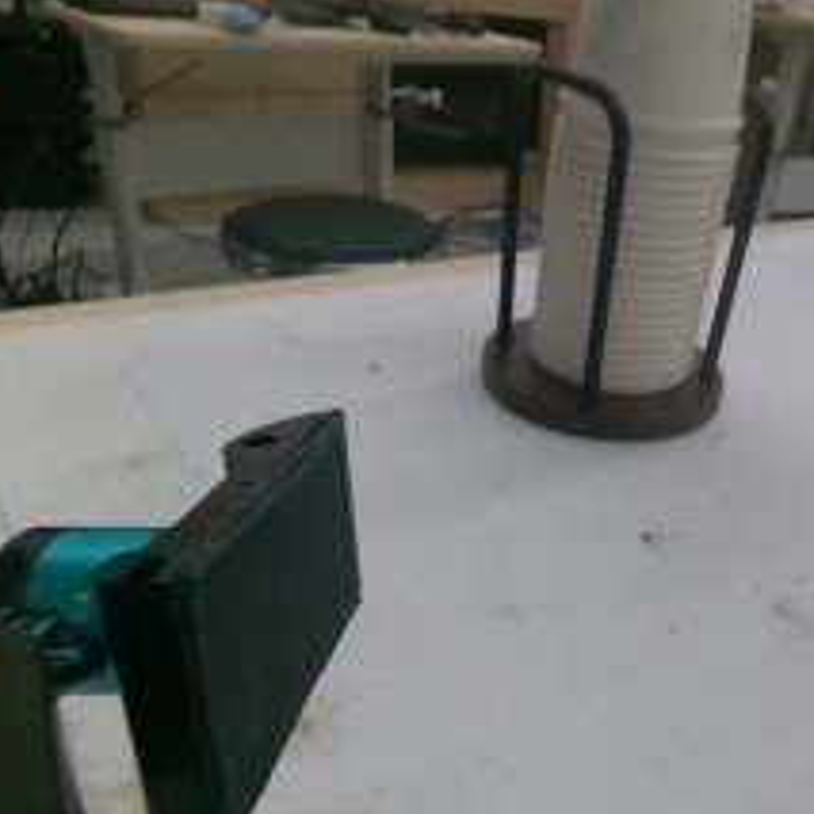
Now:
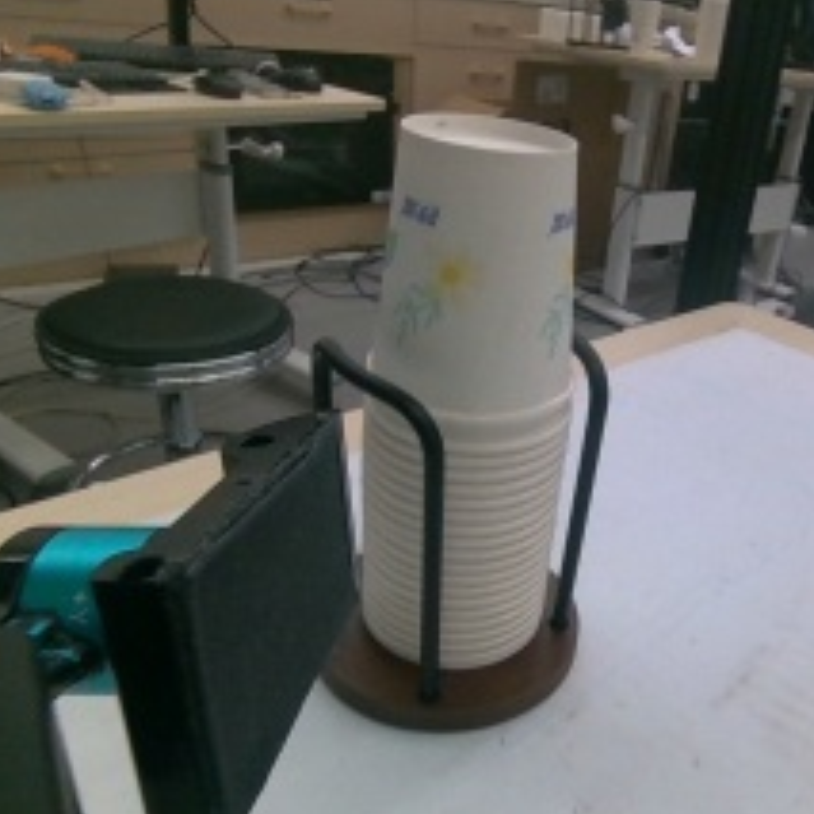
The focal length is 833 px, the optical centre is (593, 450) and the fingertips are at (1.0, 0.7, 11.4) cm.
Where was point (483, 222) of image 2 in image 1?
out of view
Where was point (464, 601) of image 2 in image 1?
[628, 319]
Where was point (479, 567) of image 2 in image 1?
[645, 284]
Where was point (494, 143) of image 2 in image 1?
out of view
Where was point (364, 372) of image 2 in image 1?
[566, 72]
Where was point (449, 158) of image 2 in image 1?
out of view
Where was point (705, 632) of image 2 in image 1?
out of view
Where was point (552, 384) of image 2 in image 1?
[727, 102]
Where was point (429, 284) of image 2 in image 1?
out of view
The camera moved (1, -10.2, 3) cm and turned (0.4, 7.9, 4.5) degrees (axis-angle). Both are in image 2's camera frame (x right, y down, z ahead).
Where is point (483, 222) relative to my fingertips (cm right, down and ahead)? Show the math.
In image 1: out of view, so can't triangulate
Estimated depth ~ 23.4 cm
Right of the camera = (x - centre x) * depth / focal length = (483 - 593) * 23.4 / 833 = -3.1 cm
Down from the camera = (y - centre y) * depth / focal length = (222 - 450) * 23.4 / 833 = -6.4 cm
From the fingertips = (right, down, depth) - fingertips = (-3.1, -6.4, 23.4) - (1.0, 0.7, 11.4) = (-4.1, -7.1, 12.0) cm
Between the fingers? no
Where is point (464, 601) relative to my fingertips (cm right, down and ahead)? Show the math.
In image 1: (628, 319)
Lens distortion: small
Without the rotation = (628, 319) rotated by (-0.4, -7.9, -4.5) degrees = (503, 327)
Parallax in y = 327 - 601 = -274 px
Pixels from centre = 327 - 450 = -123 px
Depth = (focal length * move down - pixels from centre * move ahead) / parallax = (833 * (-10.2) - (-123) * 3) / (-274) = (-8496.6 - (-369)) / (-274) = -8127.6 / (-274) = 29.7 cm
Right of the camera = (x - centre x) * depth / focal length = (464 - 593) * 29.7 / 833 = -4.6 cm
Down from the camera = (y - centre y) * depth / focal length = (601 - 450) * 29.7 / 833 = 5.4 cm
From the fingertips = (right, down, depth) - fingertips = (-4.6, 5.4, 29.7) - (1.0, 0.7, 11.4) = (-5.6, 4.7, 18.3) cm
Between the fingers? no
